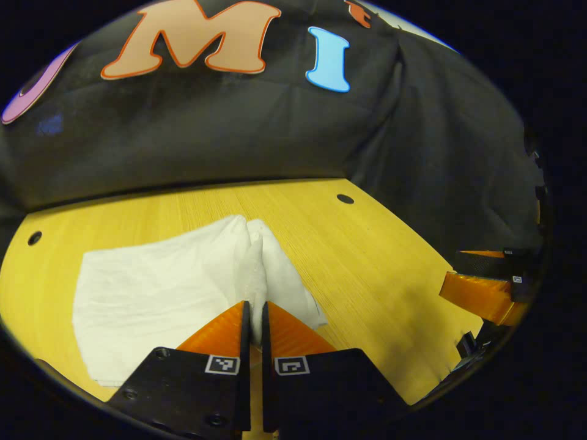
> Please estimate how far the point at (95, 175) lies from the point at (257, 275). In meters, please. Roughly is fine.
0.41m or so.
> What's the depth to the point at (227, 114) (meters)? Roughly is fine.
0.31m or so.
> depth of the point at (257, 275)
In meters, please. Roughly is fine.
That's 0.17m.
> Work out which of the point at (95, 175) and the point at (402, 126) is closer to the camera.
The point at (95, 175) is closer.
> How much farther from the viewer is the point at (378, 167) than the point at (253, 131) (meters)? Roughly is fine.
Around 0.32m deeper.
> How far apart are the point at (227, 114) and the point at (253, 131) in real space, point to point (meters)? Roughly is fine.
Best guess: 0.07m.
> Looking at this photo, what's the depth of the point at (367, 299) (meters)? Roughly is fine.
0.27m, roughly.
> If I drew a straight line from the point at (367, 299) to the point at (402, 126), how long would it be (meters)? Roughly is fine.
approx 0.68m
